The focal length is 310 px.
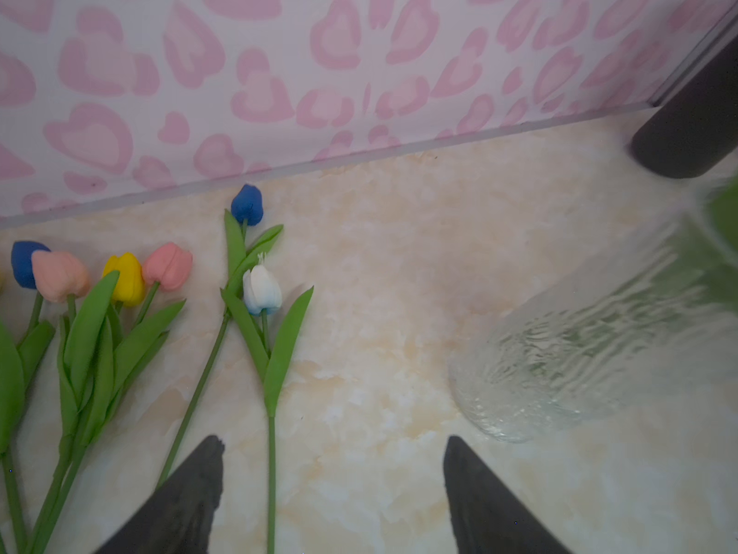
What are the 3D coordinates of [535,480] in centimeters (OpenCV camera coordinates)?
(13.0, 15.0, 26.4)

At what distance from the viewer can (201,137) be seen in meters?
0.330

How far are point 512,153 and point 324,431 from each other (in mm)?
435

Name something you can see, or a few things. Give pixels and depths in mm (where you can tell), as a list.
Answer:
- white-blue tulip [262,290]: 262 mm
- dark tapered cylinder [713,111]
- blue tulip [247,205]: 309 mm

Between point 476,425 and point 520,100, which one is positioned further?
point 520,100

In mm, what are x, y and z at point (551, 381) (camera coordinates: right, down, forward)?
(103, 56, 192)

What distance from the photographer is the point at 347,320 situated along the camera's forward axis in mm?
299

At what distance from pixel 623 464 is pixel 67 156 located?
1.907 ft

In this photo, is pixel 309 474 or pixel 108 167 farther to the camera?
pixel 108 167

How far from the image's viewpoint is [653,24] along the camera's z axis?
0.500 m

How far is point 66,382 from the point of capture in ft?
0.645

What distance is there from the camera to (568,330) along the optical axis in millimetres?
175

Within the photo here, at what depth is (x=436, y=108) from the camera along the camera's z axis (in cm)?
44.8

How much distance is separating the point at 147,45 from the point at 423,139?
14.19 inches

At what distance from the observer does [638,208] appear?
45.7 centimetres

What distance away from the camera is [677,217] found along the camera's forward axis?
0.135 metres

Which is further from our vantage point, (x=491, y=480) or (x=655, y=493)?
(x=655, y=493)

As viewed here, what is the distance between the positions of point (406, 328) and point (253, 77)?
28.6 centimetres
